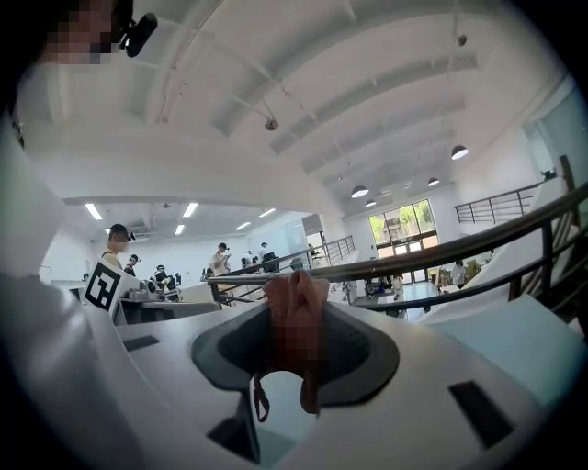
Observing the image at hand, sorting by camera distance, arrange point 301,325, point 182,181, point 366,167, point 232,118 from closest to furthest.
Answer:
point 301,325, point 182,181, point 232,118, point 366,167

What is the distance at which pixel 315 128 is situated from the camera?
114.32 inches

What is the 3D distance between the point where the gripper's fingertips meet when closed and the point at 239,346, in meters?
0.054

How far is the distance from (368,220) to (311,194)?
362.9 centimetres

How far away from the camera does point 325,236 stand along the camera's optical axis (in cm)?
535.8

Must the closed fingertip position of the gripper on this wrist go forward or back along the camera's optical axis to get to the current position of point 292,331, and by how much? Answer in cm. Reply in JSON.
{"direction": "back", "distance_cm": 2.5}

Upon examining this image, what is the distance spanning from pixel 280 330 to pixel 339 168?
208.39 inches

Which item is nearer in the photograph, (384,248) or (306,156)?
(306,156)

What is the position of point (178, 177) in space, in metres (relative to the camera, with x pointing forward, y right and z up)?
(1.603, -1.729, 0.811)

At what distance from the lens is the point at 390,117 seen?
2.551m

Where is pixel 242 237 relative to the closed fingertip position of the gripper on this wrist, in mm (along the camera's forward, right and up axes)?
(5961, -2443, -171)

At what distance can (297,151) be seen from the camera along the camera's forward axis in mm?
3670

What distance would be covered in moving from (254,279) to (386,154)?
5.314 m

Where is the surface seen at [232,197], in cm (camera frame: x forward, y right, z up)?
(232.1, -112.9, 62.2)

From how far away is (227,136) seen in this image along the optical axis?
239.0cm

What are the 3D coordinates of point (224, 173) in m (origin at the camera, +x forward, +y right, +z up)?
(2.266, -1.307, 1.093)

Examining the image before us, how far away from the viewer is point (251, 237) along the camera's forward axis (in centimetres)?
614.7

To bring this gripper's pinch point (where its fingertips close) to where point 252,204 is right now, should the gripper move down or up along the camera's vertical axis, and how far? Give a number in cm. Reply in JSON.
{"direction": "up", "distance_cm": 63.0}

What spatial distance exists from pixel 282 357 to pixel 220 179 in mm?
2677

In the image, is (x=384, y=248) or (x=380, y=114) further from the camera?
(x=384, y=248)

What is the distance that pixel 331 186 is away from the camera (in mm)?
5601

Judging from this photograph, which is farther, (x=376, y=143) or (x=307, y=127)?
(x=376, y=143)

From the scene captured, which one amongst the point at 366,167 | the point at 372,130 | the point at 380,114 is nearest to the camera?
the point at 380,114

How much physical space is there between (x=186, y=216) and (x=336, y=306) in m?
5.141

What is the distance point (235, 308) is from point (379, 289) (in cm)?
738.5

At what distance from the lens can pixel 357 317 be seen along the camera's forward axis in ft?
0.212

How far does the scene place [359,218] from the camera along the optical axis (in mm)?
6746
